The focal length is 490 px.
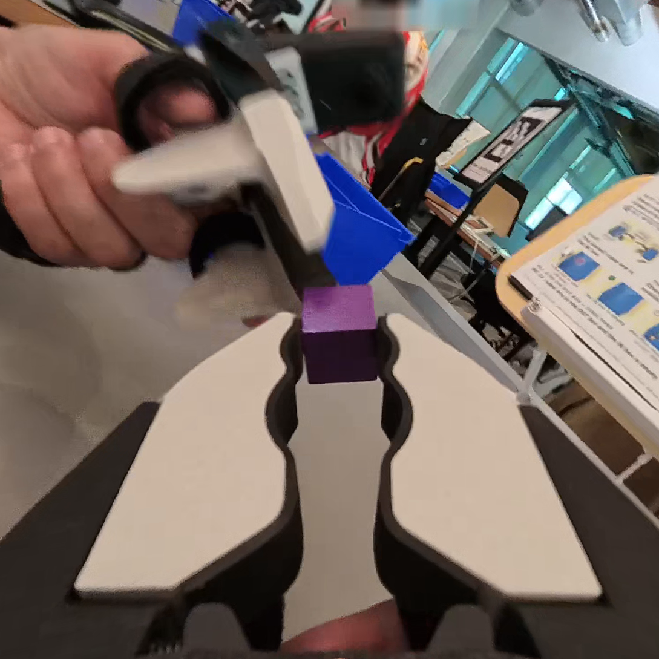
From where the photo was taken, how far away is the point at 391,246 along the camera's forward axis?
574 mm

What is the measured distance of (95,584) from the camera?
62 millimetres

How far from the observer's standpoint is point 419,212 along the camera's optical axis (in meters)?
4.667

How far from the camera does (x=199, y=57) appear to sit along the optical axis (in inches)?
7.42

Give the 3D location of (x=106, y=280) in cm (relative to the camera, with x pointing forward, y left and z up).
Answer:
(34.5, 15.2, 3.3)

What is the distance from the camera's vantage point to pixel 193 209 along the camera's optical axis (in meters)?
0.205

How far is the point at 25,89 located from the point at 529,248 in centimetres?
49.2

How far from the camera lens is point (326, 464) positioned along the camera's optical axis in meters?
0.322

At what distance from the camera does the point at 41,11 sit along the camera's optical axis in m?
0.613

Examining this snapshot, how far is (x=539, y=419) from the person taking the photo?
0.088 m

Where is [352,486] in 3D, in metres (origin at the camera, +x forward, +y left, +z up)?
(0.320, -0.017, -0.106)

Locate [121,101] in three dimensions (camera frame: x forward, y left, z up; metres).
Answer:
(0.179, 0.072, 0.079)

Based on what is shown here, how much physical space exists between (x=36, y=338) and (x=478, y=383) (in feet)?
0.824

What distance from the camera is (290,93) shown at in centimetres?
25.2
